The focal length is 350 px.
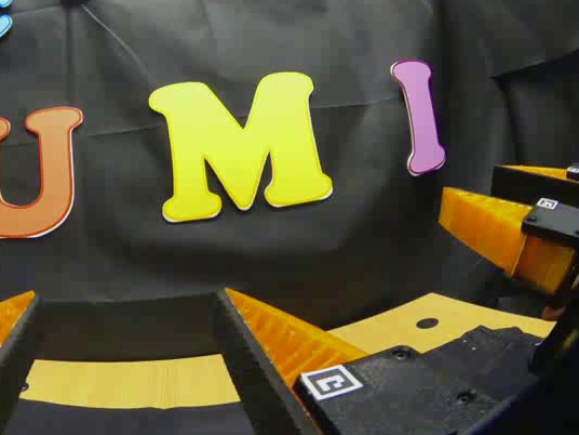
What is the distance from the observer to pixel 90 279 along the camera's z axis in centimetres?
53.9

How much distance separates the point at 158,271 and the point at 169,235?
0.254 feet

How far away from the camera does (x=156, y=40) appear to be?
1.914 feet

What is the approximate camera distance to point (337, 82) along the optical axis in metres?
0.72

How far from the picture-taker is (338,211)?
28.19 inches

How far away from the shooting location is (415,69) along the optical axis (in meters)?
0.80

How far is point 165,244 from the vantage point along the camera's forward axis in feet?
1.93

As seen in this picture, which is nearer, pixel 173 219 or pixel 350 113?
pixel 173 219

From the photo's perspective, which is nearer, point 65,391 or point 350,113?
point 65,391

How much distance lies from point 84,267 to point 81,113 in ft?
1.11

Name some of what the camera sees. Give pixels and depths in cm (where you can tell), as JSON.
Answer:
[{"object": "black cloth wall", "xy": [139, 261], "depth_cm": 57.2}, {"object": "light wooden table", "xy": [128, 384], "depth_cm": 51.8}, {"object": "dark band", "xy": [128, 433]}]

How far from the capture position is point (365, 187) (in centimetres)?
73.8

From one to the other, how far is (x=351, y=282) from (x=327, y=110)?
415 mm

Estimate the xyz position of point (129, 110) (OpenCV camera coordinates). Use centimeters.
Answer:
(-29.0, -22.4, 55.9)

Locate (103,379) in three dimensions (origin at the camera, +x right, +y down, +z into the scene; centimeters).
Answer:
(-29.8, 36.4, 52.3)

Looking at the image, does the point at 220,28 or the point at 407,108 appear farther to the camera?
the point at 407,108

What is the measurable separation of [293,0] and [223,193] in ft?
1.84

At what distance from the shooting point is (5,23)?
47.0cm
